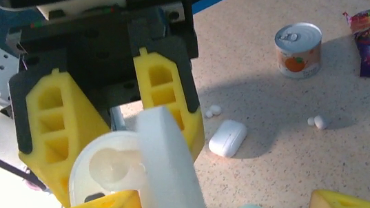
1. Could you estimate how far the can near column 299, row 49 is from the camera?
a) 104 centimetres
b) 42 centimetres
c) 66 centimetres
b
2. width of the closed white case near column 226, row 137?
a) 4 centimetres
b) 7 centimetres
a
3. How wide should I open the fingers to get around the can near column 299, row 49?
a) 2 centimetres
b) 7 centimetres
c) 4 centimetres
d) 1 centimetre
b
